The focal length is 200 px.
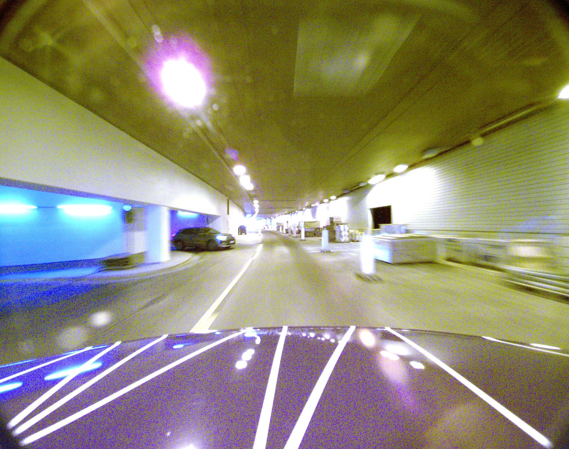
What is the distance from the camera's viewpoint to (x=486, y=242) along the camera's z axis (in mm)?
6716

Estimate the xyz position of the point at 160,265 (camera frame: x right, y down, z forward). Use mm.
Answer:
(-4983, 1549, 7982)

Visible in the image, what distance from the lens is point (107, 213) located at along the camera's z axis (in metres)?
7.80

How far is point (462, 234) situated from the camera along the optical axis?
7.62 meters

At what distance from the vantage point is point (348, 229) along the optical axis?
15304mm

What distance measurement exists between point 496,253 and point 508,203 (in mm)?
1723

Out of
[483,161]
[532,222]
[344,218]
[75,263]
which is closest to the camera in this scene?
[532,222]

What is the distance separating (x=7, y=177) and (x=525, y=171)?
38.9 ft

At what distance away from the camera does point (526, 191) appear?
5.69 metres

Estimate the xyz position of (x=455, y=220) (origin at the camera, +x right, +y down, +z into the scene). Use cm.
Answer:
(676, -24, 793)

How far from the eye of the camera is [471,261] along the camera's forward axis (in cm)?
650

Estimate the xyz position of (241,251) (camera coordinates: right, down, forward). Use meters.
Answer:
(-2.84, 1.60, 12.82)

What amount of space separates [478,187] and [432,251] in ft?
9.29

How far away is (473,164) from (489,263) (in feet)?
12.0

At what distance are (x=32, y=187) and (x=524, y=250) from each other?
37.0 feet

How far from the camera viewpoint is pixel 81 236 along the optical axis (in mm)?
7708

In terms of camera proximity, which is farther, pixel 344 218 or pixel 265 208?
pixel 265 208

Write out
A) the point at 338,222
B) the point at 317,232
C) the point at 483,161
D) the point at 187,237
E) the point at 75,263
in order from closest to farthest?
the point at 483,161, the point at 75,263, the point at 187,237, the point at 338,222, the point at 317,232

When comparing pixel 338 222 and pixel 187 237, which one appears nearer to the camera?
pixel 187 237

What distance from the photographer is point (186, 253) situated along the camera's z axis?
41.7 feet

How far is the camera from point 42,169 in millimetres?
3919

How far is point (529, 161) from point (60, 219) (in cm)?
1562
